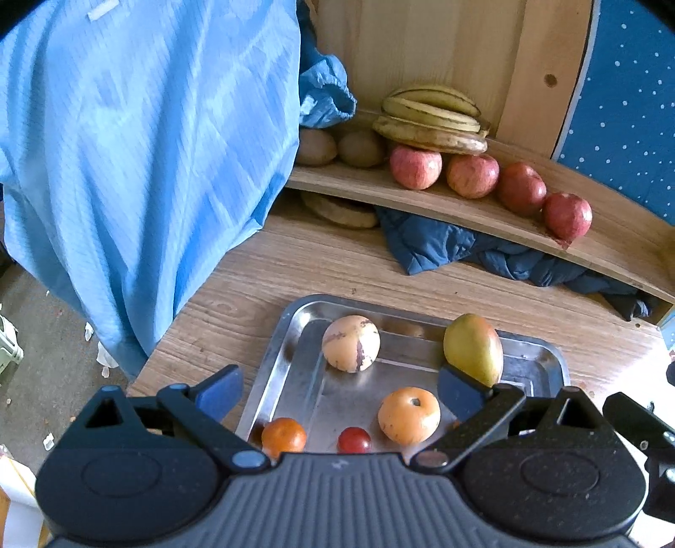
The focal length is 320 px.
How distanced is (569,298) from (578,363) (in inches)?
4.29

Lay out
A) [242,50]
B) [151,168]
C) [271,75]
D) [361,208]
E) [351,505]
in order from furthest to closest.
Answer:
[361,208]
[271,75]
[242,50]
[151,168]
[351,505]

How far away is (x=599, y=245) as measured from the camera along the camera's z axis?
0.327m

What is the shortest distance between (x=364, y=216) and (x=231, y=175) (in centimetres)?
17.2

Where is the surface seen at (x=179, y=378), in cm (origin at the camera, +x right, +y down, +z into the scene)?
(-14.6, 7.7, 24.9)

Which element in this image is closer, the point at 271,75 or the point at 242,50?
the point at 242,50

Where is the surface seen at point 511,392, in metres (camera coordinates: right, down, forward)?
(0.055, 0.032, 0.087)

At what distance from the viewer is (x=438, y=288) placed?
1.132ft

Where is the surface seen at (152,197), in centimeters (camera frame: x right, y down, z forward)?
(-17.4, -9.0, 24.1)

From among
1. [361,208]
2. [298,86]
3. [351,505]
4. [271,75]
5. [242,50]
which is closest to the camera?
[351,505]

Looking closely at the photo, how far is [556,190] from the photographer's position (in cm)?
34.8

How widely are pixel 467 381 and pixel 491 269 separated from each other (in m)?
0.301

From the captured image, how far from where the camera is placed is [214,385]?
0.105 meters

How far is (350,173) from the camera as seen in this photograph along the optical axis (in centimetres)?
37.3

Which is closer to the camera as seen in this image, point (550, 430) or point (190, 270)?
point (550, 430)

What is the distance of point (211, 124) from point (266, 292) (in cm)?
19.0

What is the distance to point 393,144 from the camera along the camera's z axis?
35.0 cm

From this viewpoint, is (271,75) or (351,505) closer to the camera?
(351,505)

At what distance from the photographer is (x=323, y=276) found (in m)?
0.346

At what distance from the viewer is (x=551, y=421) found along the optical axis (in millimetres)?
66

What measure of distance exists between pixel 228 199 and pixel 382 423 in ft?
0.864

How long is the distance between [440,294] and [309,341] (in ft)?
0.517

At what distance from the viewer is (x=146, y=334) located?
0.304 m
